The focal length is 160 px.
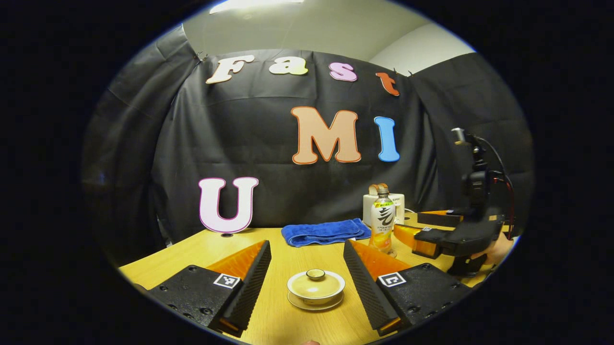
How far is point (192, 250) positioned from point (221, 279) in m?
0.461

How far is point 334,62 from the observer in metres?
0.759

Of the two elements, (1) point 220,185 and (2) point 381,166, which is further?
(2) point 381,166

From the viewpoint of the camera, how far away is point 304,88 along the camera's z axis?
71.7 cm

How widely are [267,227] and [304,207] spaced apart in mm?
210

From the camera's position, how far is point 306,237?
49.3 centimetres

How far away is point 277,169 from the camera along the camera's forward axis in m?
0.689

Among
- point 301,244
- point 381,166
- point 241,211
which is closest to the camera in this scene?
point 301,244

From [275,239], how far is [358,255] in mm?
486

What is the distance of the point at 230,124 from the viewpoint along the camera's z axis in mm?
652

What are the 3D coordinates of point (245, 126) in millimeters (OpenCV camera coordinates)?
(-294, -277, 665)

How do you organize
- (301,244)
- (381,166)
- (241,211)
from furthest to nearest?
(381,166) → (241,211) → (301,244)

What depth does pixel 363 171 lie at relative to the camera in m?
0.749

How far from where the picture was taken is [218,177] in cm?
64.9

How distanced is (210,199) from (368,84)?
3.909ft

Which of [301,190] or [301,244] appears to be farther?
[301,190]

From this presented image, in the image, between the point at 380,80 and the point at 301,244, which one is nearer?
the point at 301,244

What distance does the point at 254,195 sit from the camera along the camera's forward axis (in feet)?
2.223

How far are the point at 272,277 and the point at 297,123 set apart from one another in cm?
70.2

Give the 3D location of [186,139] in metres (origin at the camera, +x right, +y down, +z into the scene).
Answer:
(-0.607, -0.217, 0.585)

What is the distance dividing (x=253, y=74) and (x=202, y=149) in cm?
56.8

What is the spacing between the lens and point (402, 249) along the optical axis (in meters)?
0.333

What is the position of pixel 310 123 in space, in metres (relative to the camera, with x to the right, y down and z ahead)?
(0.019, -0.296, 0.701)
